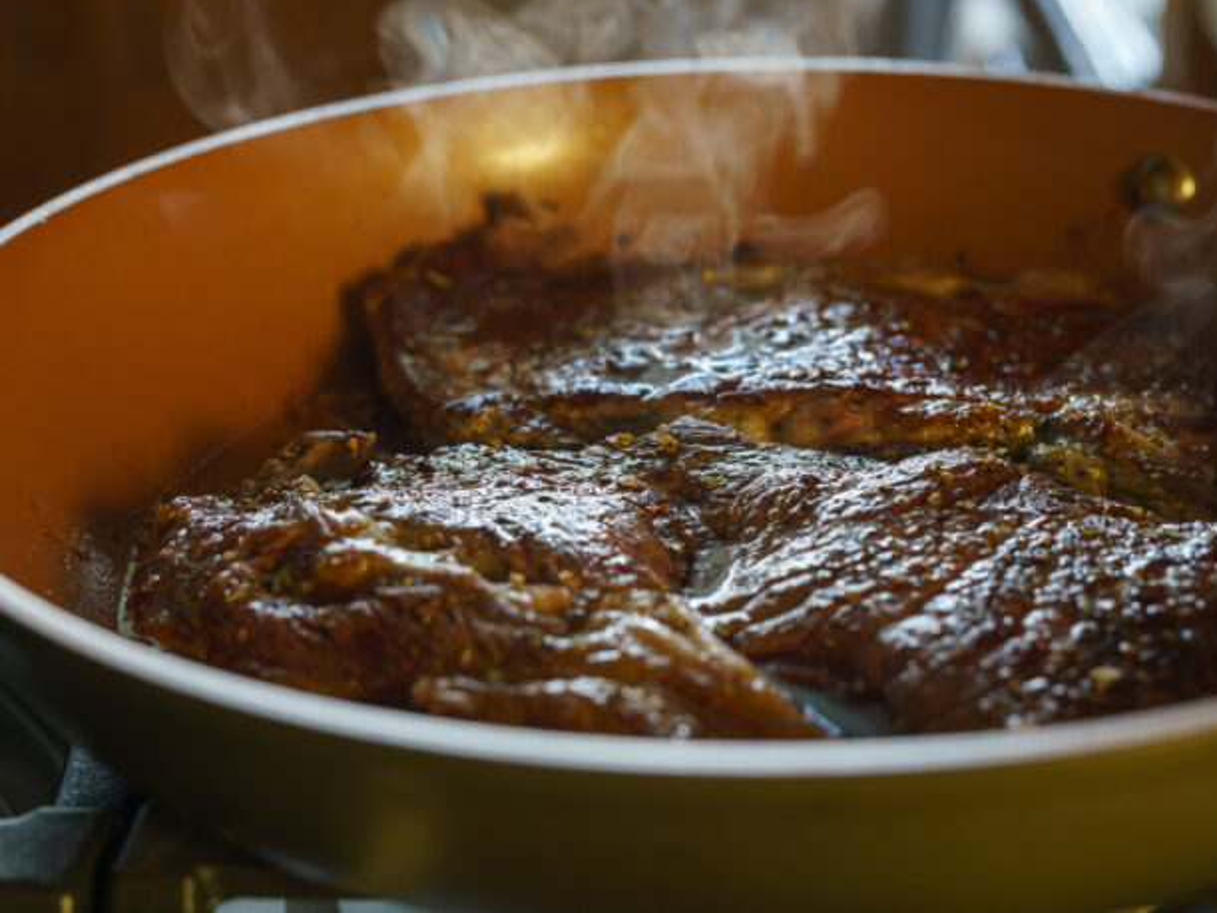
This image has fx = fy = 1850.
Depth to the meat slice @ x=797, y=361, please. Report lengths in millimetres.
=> 381 millimetres or so.
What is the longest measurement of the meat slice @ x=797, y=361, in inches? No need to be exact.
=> Around 7 inches long.
